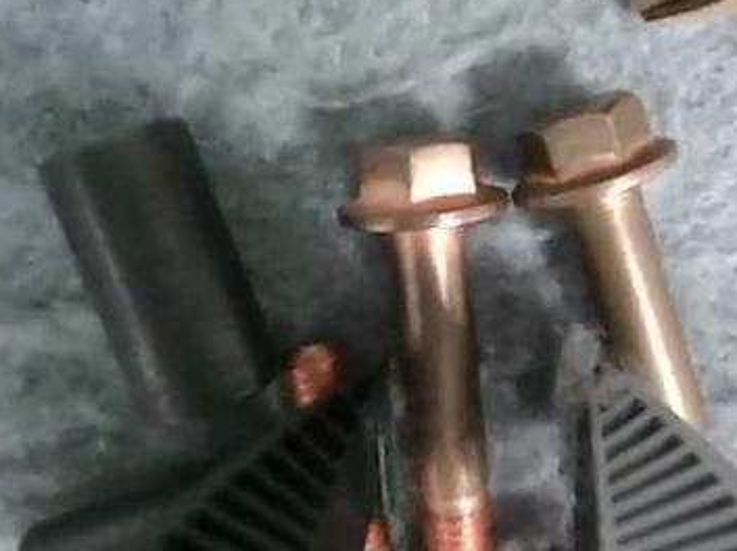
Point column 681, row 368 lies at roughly 11.4 cm from the camera.
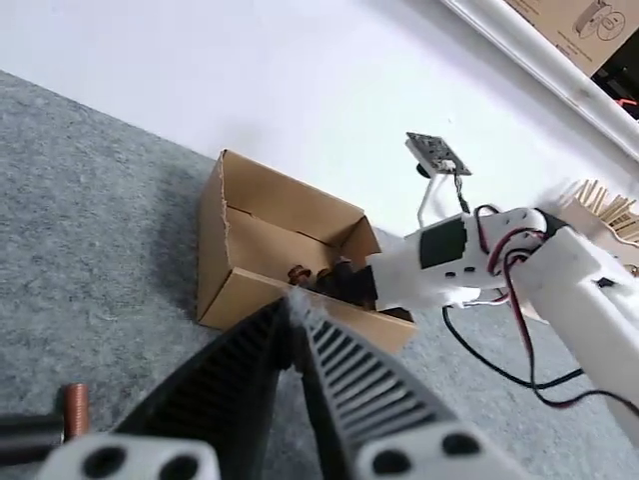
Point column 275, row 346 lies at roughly 11.4 cm from the camera.
